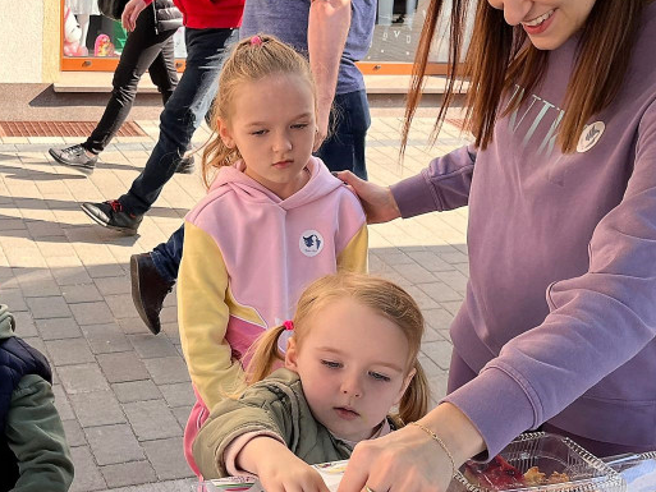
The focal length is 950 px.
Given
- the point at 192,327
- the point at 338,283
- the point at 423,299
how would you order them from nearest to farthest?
the point at 338,283, the point at 192,327, the point at 423,299

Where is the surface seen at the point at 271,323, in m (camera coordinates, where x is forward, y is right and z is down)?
(2.29, -0.14, 0.19)

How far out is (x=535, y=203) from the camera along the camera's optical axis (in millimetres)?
1852

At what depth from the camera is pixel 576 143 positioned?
5.77 feet

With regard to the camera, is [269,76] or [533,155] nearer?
[533,155]

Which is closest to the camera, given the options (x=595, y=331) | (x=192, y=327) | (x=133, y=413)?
(x=595, y=331)

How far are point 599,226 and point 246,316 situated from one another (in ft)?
3.13

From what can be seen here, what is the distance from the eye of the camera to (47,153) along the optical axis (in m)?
6.30

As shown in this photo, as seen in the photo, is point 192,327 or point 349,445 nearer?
point 349,445

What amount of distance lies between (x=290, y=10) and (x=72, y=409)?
5.76 feet

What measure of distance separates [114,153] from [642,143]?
5282 mm

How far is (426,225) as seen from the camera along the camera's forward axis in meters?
6.23

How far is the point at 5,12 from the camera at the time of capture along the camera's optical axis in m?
6.44

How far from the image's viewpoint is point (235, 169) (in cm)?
241

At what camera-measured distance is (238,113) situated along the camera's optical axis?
2.33 metres

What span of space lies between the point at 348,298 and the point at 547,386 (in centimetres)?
40

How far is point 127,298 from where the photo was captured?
14.8 ft

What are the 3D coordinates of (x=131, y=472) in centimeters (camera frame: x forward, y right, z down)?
(319, -67, 78)

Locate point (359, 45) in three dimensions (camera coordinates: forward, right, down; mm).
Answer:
(3874, 124, -811)

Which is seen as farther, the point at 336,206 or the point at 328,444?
the point at 336,206

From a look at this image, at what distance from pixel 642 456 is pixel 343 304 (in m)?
0.62

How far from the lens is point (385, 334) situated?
1635 millimetres

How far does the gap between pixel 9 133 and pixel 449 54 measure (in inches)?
201
